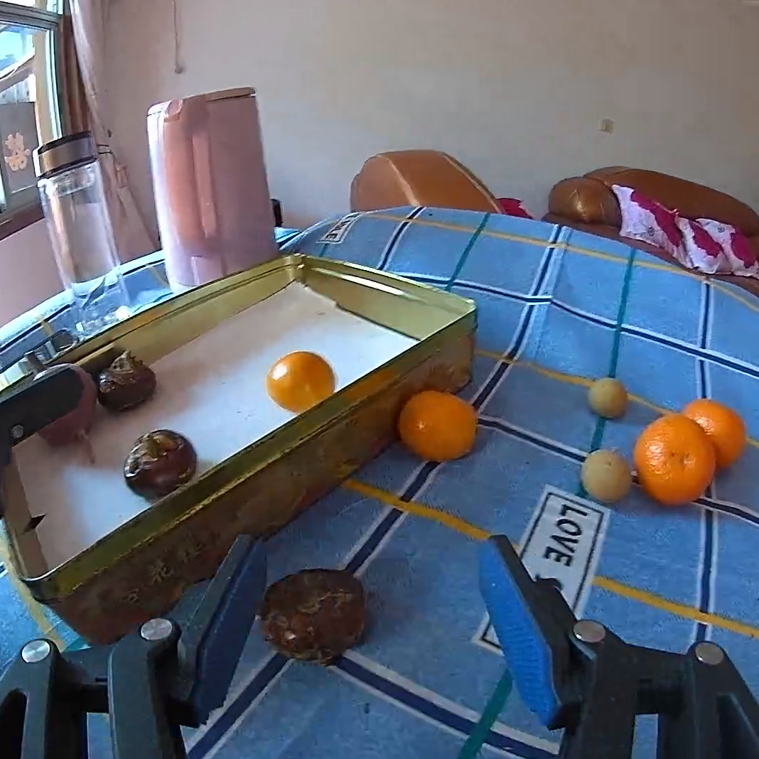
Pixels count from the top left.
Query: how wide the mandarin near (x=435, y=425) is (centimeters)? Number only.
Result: 4
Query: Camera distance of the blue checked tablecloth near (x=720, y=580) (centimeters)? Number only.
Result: 15
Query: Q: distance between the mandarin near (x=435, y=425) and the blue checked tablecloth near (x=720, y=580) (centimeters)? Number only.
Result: 17
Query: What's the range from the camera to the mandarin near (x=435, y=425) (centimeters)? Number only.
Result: 21
